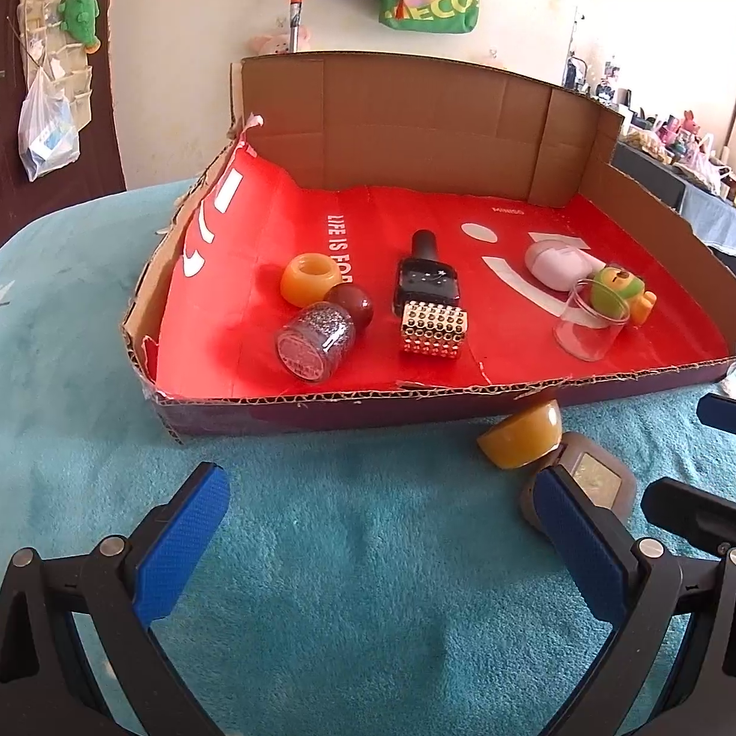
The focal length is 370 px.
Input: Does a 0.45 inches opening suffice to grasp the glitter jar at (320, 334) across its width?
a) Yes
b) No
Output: b)
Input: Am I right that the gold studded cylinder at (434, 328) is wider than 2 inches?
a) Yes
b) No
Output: b)
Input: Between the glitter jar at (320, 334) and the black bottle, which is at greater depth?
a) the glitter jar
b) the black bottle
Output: b)
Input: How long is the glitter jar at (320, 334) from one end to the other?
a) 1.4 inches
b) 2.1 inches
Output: b)
